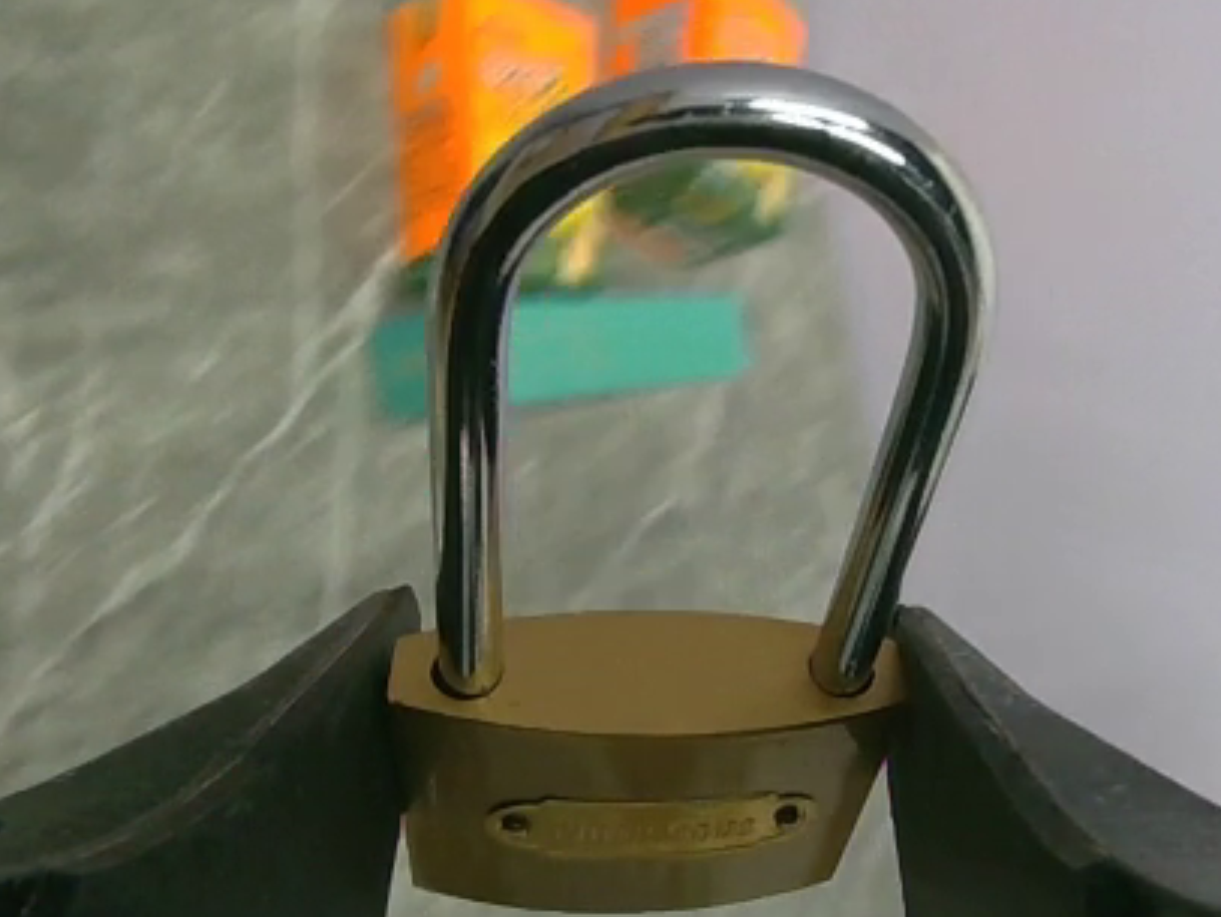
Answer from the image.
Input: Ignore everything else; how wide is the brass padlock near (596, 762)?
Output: 4 cm
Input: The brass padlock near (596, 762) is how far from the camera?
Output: 12 cm
